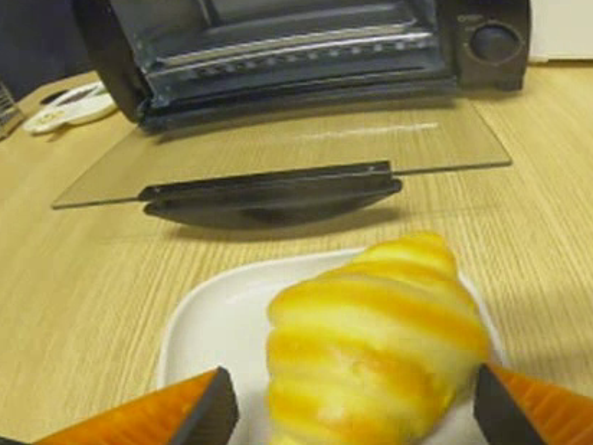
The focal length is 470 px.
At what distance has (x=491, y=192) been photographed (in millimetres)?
257

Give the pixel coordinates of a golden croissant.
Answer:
[363, 359]

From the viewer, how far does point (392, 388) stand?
121 millimetres

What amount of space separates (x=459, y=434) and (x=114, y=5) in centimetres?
40.6

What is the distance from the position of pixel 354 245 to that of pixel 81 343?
0.162m

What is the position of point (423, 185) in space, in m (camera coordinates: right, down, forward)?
(0.076, -0.026, 0.274)

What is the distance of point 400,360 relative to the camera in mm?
124

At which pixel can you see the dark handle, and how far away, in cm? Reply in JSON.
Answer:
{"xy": [269, 193], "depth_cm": 24.9}

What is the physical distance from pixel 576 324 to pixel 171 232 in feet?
0.774

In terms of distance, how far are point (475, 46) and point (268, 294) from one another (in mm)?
255

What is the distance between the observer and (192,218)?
0.871 ft

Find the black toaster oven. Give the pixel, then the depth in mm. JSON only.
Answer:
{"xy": [488, 6], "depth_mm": 285}

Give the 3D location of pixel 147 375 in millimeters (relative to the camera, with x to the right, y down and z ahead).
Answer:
(-72, 82, 205)

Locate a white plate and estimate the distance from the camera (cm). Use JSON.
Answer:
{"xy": [206, 330], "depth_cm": 21.9}

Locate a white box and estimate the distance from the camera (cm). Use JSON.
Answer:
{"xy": [572, 2], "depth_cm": 33.9}

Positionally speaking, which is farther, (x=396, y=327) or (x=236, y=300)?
(x=236, y=300)

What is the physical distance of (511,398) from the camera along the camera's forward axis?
0.109 m

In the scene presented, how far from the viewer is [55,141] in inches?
19.92

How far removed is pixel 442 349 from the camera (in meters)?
0.130

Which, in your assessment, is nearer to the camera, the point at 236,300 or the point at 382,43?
the point at 236,300

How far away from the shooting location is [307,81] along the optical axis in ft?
1.216

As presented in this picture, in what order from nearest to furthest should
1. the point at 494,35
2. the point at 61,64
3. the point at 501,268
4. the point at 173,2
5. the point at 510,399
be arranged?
the point at 510,399, the point at 501,268, the point at 494,35, the point at 173,2, the point at 61,64
